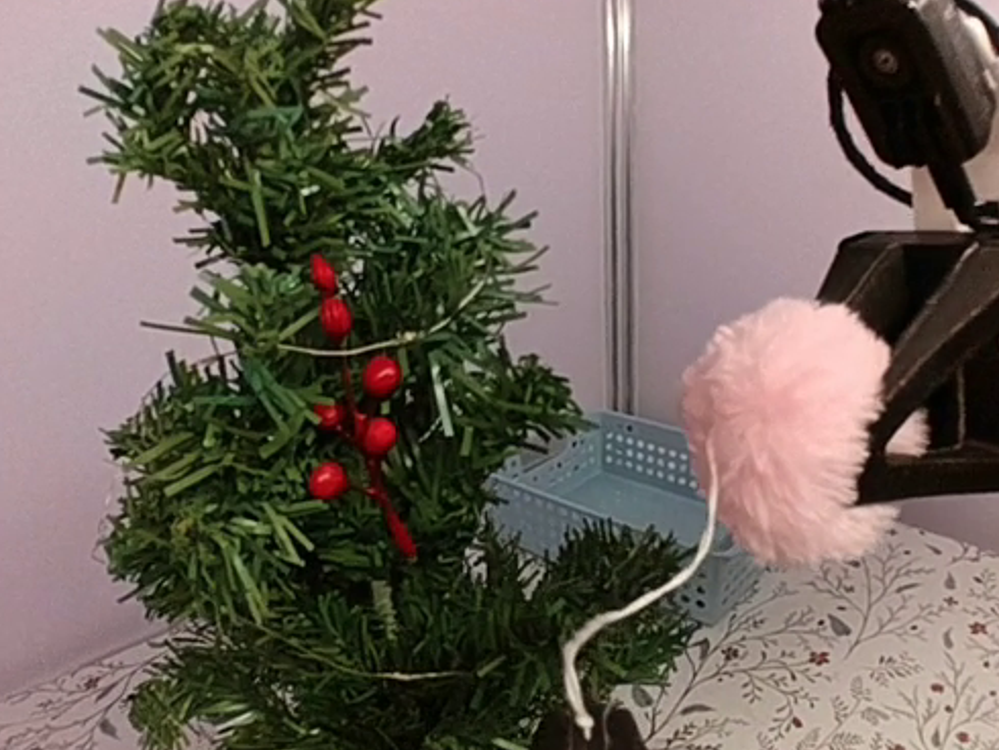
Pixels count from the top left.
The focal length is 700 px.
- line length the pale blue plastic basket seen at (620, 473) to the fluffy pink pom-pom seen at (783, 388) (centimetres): 72.2
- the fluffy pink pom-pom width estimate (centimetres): 3.9
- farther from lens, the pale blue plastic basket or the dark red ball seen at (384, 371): pale blue plastic basket
